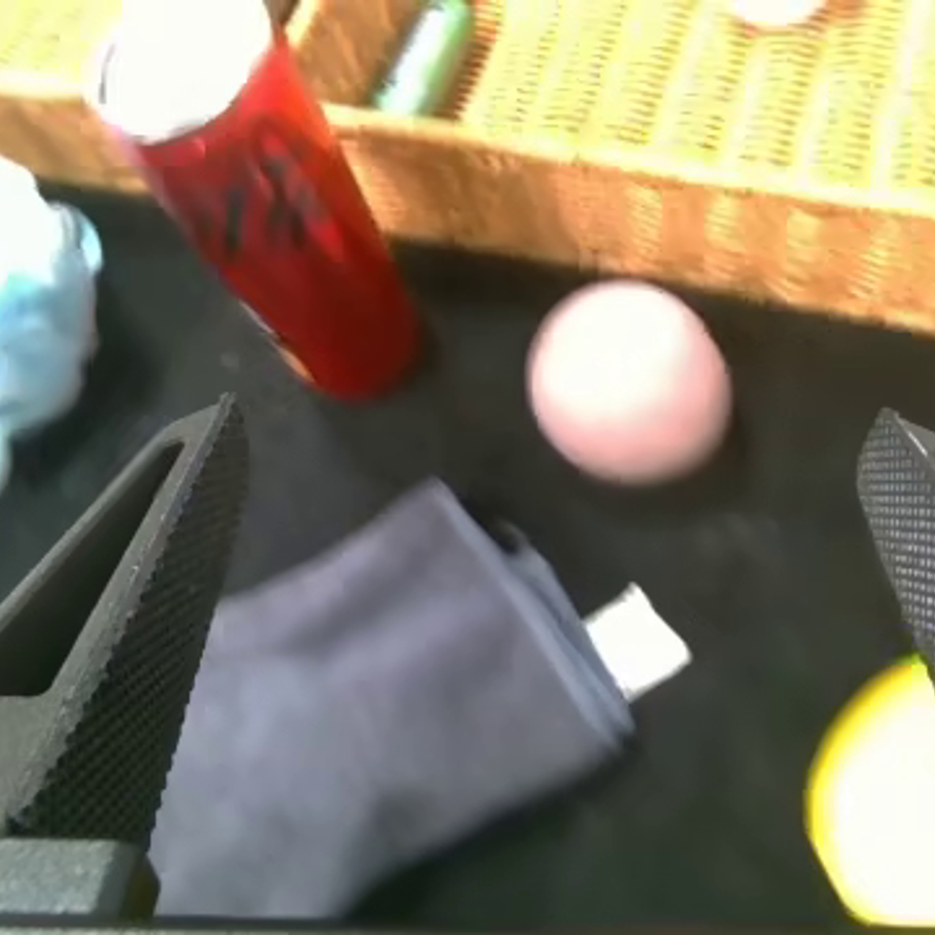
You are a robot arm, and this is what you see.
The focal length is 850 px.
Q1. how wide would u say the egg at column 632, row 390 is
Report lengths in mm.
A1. 66 millimeters

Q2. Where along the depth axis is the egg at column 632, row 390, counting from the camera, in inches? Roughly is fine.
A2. 11 inches

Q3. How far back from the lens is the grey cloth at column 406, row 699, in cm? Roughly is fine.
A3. 27 centimeters

